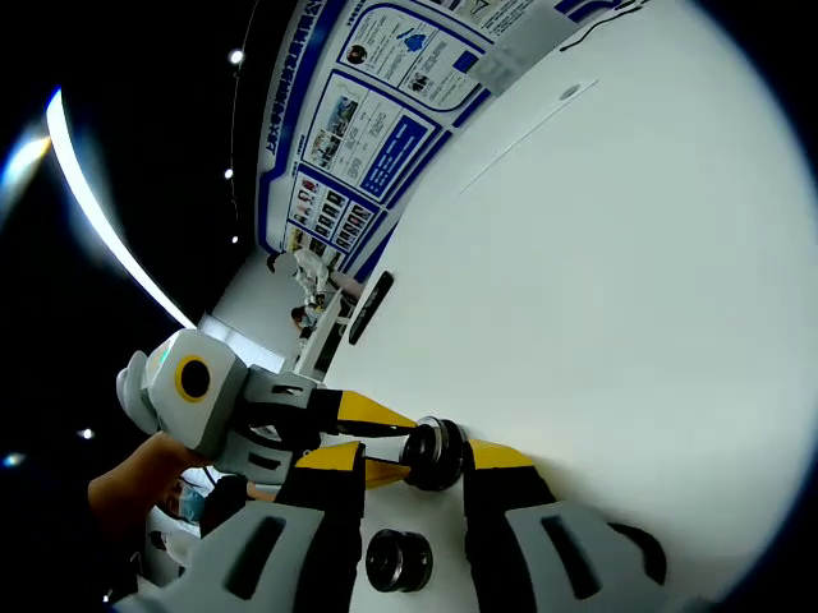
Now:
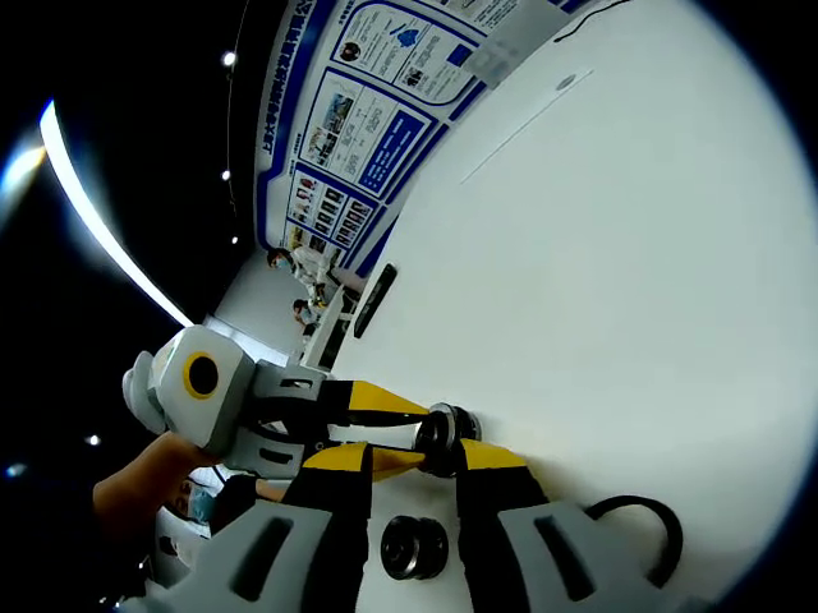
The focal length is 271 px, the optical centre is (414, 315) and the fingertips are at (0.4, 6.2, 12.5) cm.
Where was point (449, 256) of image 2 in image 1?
[444, 266]
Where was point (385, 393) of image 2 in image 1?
[373, 405]
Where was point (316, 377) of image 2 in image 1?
[306, 385]
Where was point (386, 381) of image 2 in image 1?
[377, 390]
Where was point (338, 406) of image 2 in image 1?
[327, 415]
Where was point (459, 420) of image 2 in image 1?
[446, 434]
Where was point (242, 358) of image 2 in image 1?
[234, 363]
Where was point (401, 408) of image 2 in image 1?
[389, 419]
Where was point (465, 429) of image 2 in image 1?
[452, 443]
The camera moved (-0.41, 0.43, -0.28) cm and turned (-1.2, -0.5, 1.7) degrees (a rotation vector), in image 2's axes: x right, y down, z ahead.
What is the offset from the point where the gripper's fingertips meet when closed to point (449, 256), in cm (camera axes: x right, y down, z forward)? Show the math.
In image 1: (444, 266)
Lens distortion: small
Without the rotation = (444, 266) rotated by (1.2, 0.5, -1.7) degrees = (445, 259)
Parallax in x = 445 - 449 = -4 px, too small to triangulate
Depth ≈ 30.5 cm
Right of the camera ≈ 4.0 cm
Down from the camera ≈ -6.9 cm
From the fingertips = (right, down, depth) - fingertips = (4.0, -6.9, 30.5) - (0.4, 6.2, 12.5) = (3.6, -13.1, 18.0) cm
Is that point where the fingertips would close? no
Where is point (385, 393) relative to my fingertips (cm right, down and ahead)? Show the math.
In image 1: (373, 405)
Lens distortion: small
Without the rotation = (373, 405) rotated by (1.2, 0.5, -1.7) degrees = (378, 400)
Parallax in x = 378 - 385 = -7 px, too small to triangulate
Depth ≈ 15.5 cm
Right of the camera = (x - centre x) * depth / focal length = (385 - 414) * 15.5 / 271 = -1.7 cm
Down from the camera = (y - centre y) * depth / focal length = (393 - 315) * 15.5 / 271 = 4.5 cm
From the fingertips = (right, down, depth) - fingertips = (-1.7, 4.5, 15.5) - (0.4, 6.2, 12.5) = (-2.1, -1.7, 3.0) cm
Is that point where the fingertips would close? no
